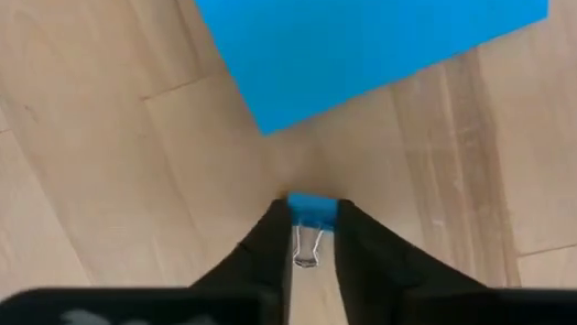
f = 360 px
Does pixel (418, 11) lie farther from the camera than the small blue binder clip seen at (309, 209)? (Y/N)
N
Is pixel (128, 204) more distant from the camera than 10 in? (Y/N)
N
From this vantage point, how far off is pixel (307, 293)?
~0.116 m
